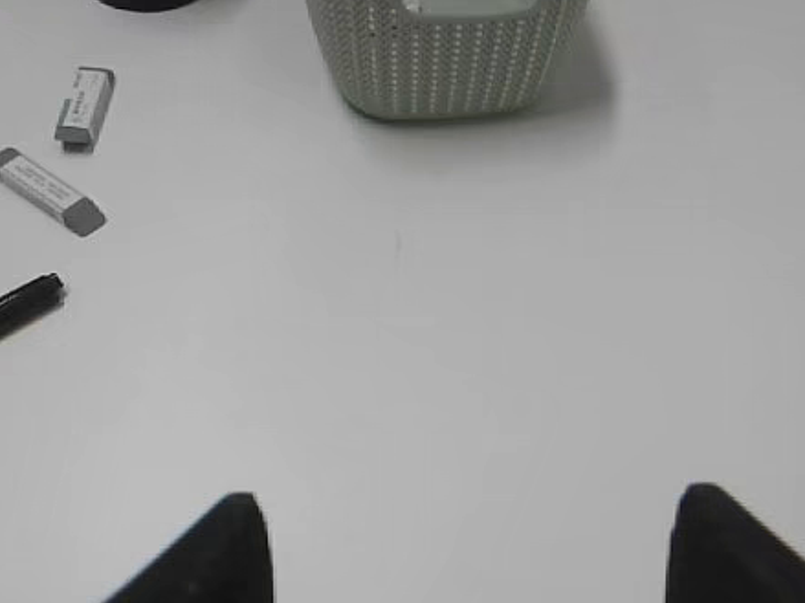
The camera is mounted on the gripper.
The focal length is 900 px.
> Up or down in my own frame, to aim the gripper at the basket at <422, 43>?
up
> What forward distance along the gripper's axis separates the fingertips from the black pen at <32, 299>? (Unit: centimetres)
roughly 27.9 centimetres
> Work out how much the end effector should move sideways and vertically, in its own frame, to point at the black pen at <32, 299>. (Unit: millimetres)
left 189 millimetres, down 62 millimetres
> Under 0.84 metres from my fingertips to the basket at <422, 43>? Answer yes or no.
yes
